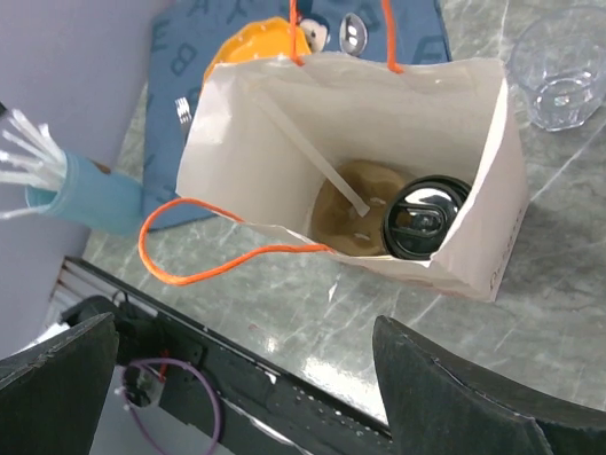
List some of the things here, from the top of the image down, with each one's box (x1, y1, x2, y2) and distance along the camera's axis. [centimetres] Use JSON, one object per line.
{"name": "blue placemat", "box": [143, 0, 450, 229], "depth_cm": 78.2}
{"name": "metal spoon", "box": [339, 13, 368, 57], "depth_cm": 58.7}
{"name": "orange plate", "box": [204, 17, 310, 83], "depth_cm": 66.6}
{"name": "white paper bag", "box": [176, 53, 528, 300], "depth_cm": 39.2}
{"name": "white straw", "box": [253, 89, 370, 217], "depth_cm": 39.1}
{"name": "metal fork", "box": [175, 97, 192, 143], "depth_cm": 74.9}
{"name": "light blue cup", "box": [25, 151, 143, 235], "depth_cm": 72.2}
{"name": "black cup lid", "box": [383, 175, 470, 260], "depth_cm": 39.7}

